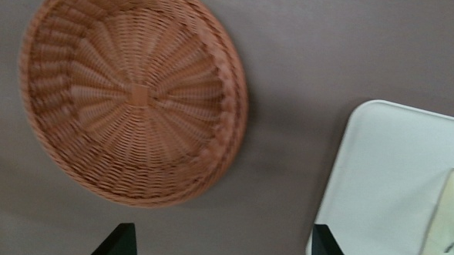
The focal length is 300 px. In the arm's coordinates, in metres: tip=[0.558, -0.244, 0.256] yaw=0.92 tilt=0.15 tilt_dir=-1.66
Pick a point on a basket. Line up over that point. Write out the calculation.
Basket: at (134, 87)
Where the gripper would land: (261, 125)
Offset right in the picture ≈ -0.171 m
Offset up in the picture ≈ 0.052 m
Picture right, in the arm's axes = (cos(yaw), sin(yaw)) = (cos(0.92), sin(0.92)) = (0.606, 0.796)
Picture up, in the arm's axes = (-sin(yaw), cos(yaw)) = (-0.796, 0.606)
Move = offset right * picture right + offset up * picture up = -0.171 * (0.606, 0.796) + 0.052 * (-0.796, 0.606) = (-0.145, -0.105) m
New position = tip + move = (0.558, -0.244) + (-0.145, -0.105) = (0.413, -0.349) m
Length of the move = sqrt((-0.145)^2 + (-0.105)^2) = 0.179 m
Lined up already (within 0.02 m)? 0.179 >= 0.02, so no
